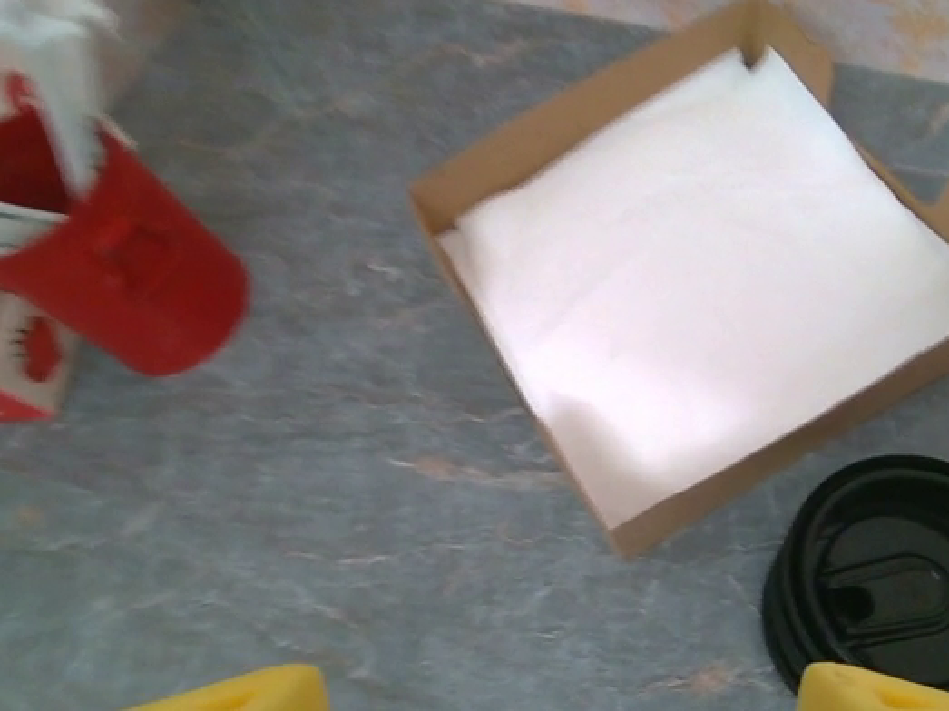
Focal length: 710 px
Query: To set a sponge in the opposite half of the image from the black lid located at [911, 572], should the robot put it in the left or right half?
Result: left
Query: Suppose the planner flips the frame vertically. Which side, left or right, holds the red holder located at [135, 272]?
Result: left
